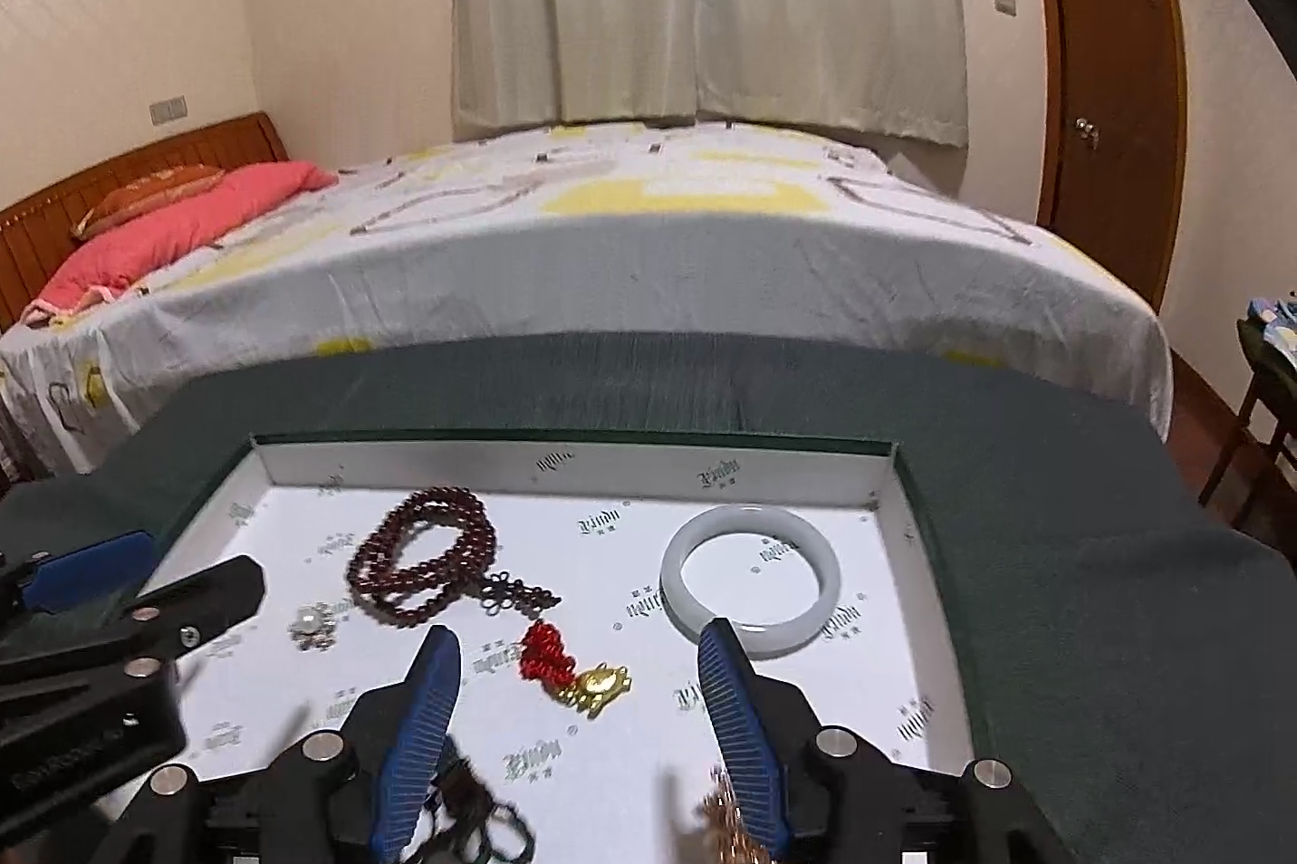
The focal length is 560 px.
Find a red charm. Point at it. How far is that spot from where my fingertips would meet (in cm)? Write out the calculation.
Where the fingertips would meet: at (584, 652), depth: about 12.9 cm
Red charm: at (544, 662), depth: about 17.9 cm
Forward = object depth - fingertip depth = 17.9 - 12.9 = 5.0 cm
Right of the fingertips: about -1.3 cm
Down from the fingertips: about 1.8 cm
Straight-line distance = sqrt(forward^2 + right^2 + down^2) = sqrt(5.0^2 + (-1.3)^2 + 1.8^2) = 5.5 cm
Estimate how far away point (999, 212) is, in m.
1.32
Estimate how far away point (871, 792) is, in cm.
6.1
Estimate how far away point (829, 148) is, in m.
1.03
